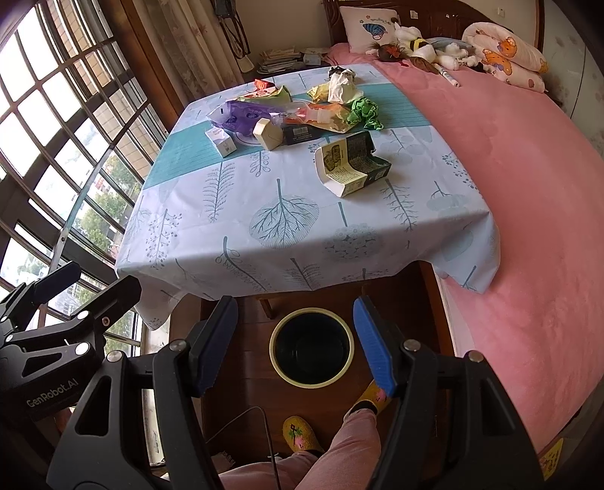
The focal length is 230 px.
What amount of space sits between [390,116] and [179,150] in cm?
49.7

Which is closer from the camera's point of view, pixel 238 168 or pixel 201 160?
pixel 238 168

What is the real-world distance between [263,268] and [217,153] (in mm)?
270

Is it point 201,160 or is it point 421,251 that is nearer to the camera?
point 421,251

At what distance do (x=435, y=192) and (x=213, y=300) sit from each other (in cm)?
46.9

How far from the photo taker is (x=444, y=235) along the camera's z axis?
303mm

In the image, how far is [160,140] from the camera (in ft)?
2.888

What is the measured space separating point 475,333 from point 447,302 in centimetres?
16.6

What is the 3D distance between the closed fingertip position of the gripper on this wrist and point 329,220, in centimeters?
18.8

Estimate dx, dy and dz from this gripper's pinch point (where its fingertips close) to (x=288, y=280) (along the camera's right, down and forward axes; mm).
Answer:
(-14, 38, 256)

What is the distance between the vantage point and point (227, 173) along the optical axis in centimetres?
40.0

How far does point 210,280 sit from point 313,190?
223 millimetres

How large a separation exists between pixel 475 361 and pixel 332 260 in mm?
271

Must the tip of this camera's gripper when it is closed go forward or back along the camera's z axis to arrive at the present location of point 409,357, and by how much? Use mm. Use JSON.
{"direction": "back", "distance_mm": 59}

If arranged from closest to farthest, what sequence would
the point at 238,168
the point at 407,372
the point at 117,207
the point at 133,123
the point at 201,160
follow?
1. the point at 407,372
2. the point at 238,168
3. the point at 201,160
4. the point at 117,207
5. the point at 133,123

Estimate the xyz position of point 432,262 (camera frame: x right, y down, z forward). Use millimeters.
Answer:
(262, 51, 391)

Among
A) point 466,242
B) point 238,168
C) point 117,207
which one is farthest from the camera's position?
point 117,207

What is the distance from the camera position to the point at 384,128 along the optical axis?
15.23 inches

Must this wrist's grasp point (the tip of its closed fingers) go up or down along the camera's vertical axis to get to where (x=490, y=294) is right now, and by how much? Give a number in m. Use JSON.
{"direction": "down", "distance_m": 0.080}

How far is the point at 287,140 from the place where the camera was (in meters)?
0.401

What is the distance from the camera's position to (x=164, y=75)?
732mm

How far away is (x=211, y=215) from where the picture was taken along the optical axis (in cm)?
35.4

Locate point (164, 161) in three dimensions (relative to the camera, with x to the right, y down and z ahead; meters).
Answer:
(-0.331, -0.188, 0.493)

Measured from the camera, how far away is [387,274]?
15.78 inches

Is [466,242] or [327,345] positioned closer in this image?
[466,242]

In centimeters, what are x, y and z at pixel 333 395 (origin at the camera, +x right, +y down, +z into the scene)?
(13.8, 58.1, 69.6)

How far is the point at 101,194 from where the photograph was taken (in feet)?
1.773
